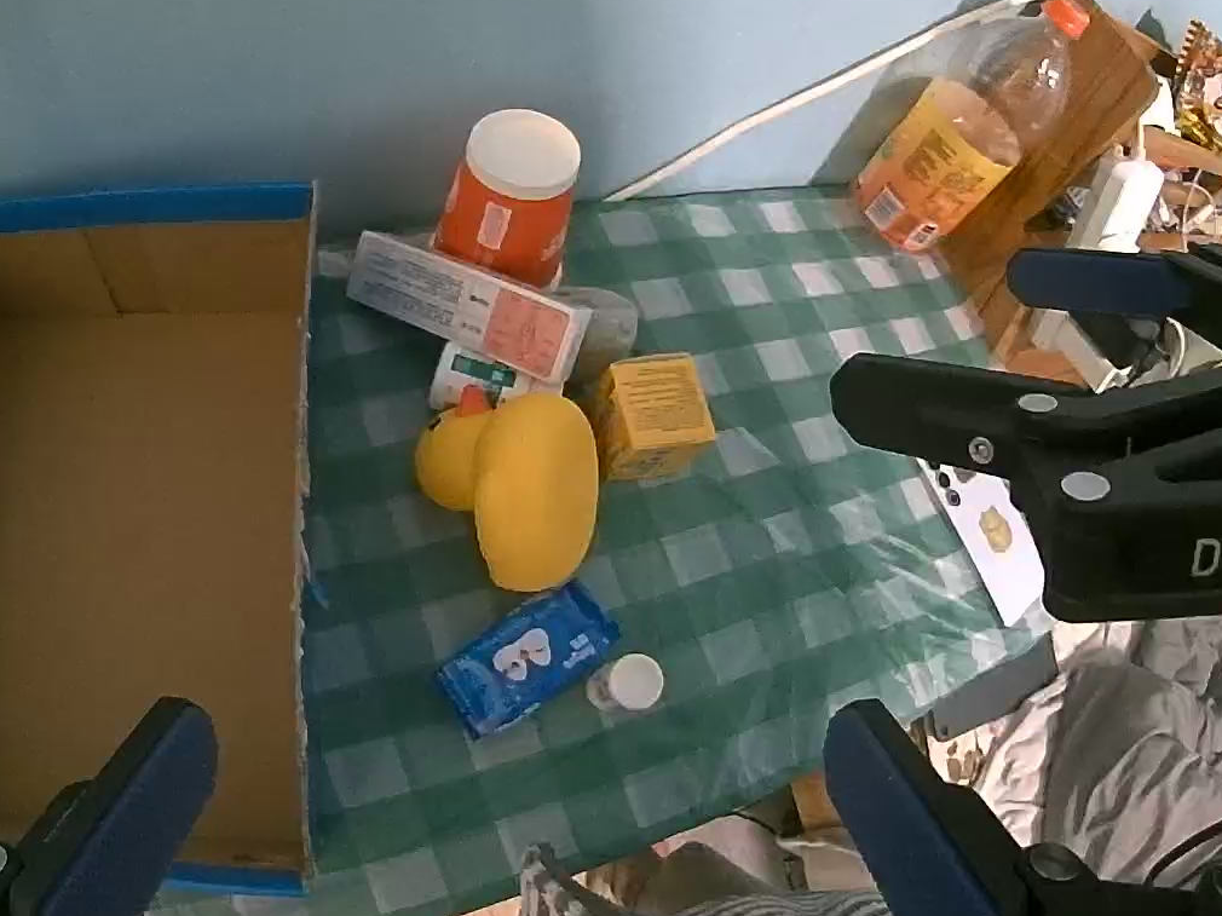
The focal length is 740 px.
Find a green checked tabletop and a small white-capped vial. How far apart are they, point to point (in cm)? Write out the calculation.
Green checked tabletop: pixel (764, 447), depth ≈ 41.3 cm
Small white-capped vial: pixel (629, 683), depth ≈ 33.9 cm
Gap across the image ≈ 14.6 cm
Depth gap = 41.3 - 33.9 = 7.4 cm
Total distance = sqrt(gap across the image^2 + depth gap^2) = sqrt(14.6^2 + 7.4^2) = 16.4 cm
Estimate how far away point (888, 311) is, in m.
0.46
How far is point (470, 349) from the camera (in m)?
0.36
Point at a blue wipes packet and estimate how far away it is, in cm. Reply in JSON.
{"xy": [528, 660], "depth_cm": 33.2}
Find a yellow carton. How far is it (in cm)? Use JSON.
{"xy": [652, 414], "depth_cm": 35.1}
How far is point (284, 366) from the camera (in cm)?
37.8
